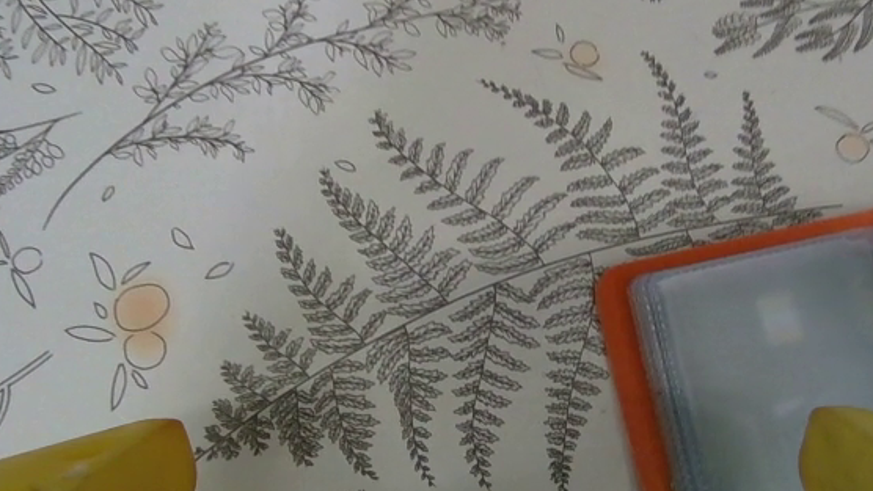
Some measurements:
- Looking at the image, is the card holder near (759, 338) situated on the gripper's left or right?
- right
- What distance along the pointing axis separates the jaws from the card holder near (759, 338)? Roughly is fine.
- 4 centimeters
